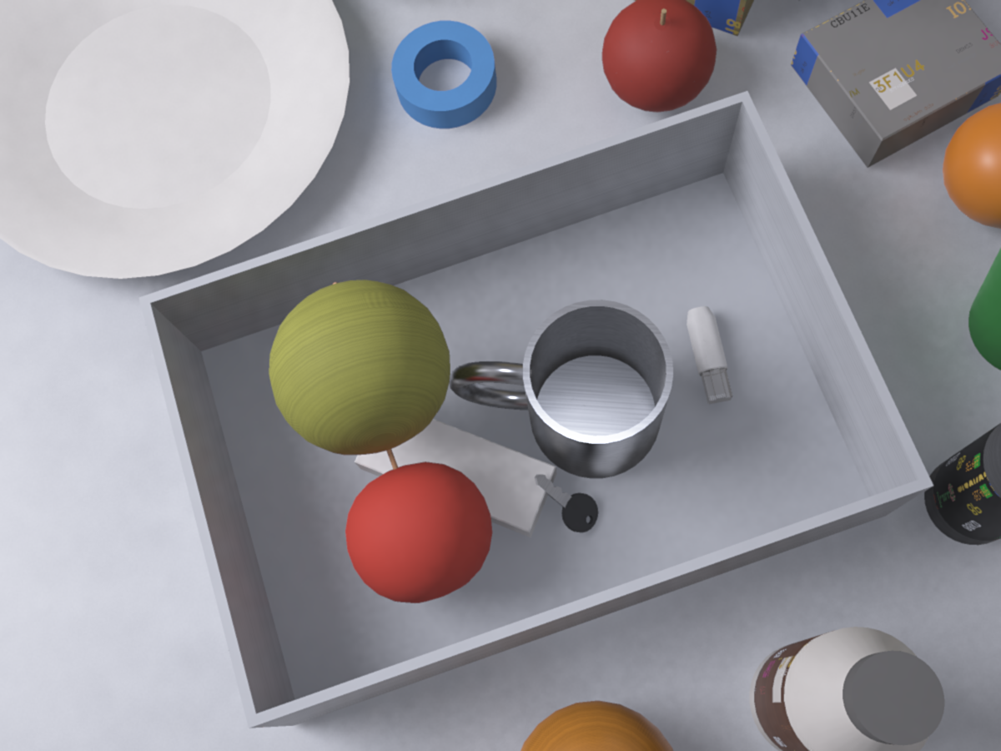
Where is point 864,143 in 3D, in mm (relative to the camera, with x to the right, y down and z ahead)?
(189, -121, 572)

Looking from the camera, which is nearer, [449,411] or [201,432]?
[201,432]

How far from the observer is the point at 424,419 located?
47.6 centimetres

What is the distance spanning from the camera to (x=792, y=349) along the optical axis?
0.555 m

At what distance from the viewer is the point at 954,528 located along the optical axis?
51.1 centimetres

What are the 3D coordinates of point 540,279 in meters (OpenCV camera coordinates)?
(0.021, -0.050, 0.575)

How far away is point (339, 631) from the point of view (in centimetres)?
52.9

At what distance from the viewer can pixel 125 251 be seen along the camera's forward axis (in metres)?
0.582

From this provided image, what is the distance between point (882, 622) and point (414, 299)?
266 mm

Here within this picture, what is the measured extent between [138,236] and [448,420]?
19.6 cm

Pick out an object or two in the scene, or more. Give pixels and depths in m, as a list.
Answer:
- key [571, 506]: 0.528 m

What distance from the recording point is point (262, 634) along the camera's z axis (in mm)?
503

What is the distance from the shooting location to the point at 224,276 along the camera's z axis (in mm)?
509

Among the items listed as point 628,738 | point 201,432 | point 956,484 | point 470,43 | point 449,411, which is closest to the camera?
point 628,738

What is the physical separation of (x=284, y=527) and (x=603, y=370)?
17.7 centimetres

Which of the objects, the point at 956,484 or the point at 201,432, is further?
the point at 201,432

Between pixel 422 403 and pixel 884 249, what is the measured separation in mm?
265

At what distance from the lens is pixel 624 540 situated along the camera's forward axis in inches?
20.97
